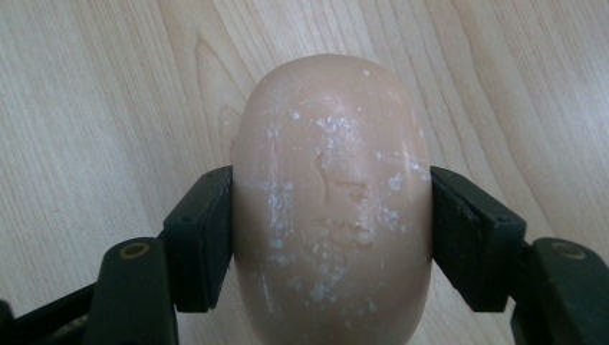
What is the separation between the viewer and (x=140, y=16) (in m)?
0.13

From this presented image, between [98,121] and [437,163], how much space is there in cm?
14.6

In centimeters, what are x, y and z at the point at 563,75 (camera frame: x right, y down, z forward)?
(12.0, -4.5, 14.3)

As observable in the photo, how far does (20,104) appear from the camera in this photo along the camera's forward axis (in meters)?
0.13

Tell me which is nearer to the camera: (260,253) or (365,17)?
(260,253)

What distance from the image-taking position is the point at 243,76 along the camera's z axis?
0.439 ft

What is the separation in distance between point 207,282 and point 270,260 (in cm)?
1.4

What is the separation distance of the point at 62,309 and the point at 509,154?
163 mm

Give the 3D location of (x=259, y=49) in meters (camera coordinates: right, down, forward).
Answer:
(-0.019, -0.053, 0.135)

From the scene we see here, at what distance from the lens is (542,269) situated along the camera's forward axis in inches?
2.29

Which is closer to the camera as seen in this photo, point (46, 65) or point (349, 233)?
point (349, 233)

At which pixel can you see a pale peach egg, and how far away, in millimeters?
(331, 194), 69 millimeters

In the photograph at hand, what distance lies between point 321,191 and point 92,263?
0.11m

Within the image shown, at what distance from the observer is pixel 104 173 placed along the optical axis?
12.9 cm

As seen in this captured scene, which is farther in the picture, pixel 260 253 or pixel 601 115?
pixel 601 115

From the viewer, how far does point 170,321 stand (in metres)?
0.05

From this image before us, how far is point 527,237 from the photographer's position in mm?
137

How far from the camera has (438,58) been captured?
0.14 meters
